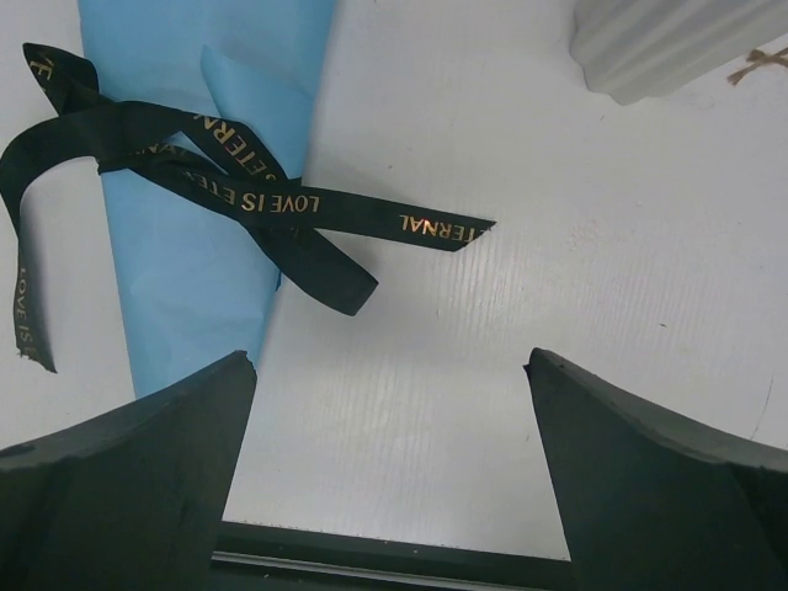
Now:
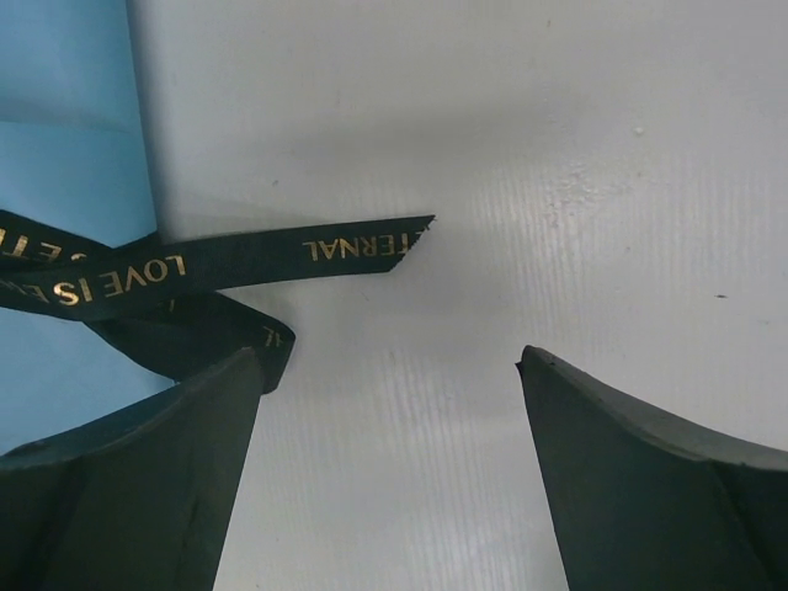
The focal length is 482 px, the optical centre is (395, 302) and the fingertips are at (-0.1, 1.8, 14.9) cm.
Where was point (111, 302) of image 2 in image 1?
[270, 216]
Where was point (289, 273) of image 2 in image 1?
[384, 234]
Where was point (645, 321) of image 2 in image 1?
[612, 329]
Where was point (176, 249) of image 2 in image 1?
[318, 192]
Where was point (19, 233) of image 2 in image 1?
[252, 148]
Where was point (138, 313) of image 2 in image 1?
[280, 230]
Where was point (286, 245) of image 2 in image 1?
[389, 213]
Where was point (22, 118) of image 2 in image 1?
[266, 71]
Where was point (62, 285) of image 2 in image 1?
[249, 194]
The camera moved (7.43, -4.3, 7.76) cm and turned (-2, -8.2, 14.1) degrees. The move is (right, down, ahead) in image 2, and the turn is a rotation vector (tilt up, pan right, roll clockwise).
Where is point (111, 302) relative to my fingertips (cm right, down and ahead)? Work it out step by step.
In image 1: (270, 216)
Lens distortion: small
Without the rotation = (270, 216) rotated by (2, 8.2, -14.1) degrees = (322, 225)
Disparity in x = 322 - 111 = 211 px
Pixels from centre = 322 - 395 = -73 px
Depth = (focal length · move right - pixels from centre · move ahead) / disparity = (482 · 7.43 - (-73) · 7.76) / 211 = (3581.26 - (-566.48)) / 211 = 4147.74 / 211 = 19.7 cm
Right of the camera = (x - centre x) · depth / focal length = (111 - 395) · 19.7 / 482 = -11.6 cm
Down from the camera = (y - centre y) · depth / focal length = (302 - 302) · 19.7 / 482 = 0.0 cm
From the fingertips = (right, down, depth) - fingertips = (-11.6, 0.0, 19.7) - (-0.1, 1.8, 14.9) = (-11.5, -1.8, 4.8) cm
If I closed now, would that point be between the fingertips? no
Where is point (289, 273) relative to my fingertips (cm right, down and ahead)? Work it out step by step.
In image 1: (384, 234)
Lens distortion: small
Without the rotation = (384, 234) rotated by (2, 8.2, -14.1) degrees = (434, 213)
Disparity in x = 434 - 289 = 145 px
Pixels from centre = 434 - 395 = 39 px
Depth = (focal length · move right - pixels from centre · move ahead) / disparity = (482 · 7.43 - 39 · 7.76) / 145 = (3581.26 - 302.64) / 145 = 3278.62 / 145 = 22.6 cm
Right of the camera = (x - centre x) · depth / focal length = (289 - 395) · 22.6 / 482 = -5.0 cm
Down from the camera = (y - centre y) · depth / focal length = (273 - 302) · 22.6 / 482 = -1.4 cm
From the fingertips = (right, down, depth) - fingertips = (-5.0, -1.4, 22.6) - (-0.1, 1.8, 14.9) = (-4.9, -3.2, 7.7) cm
If I closed now, would that point be between the fingertips? no
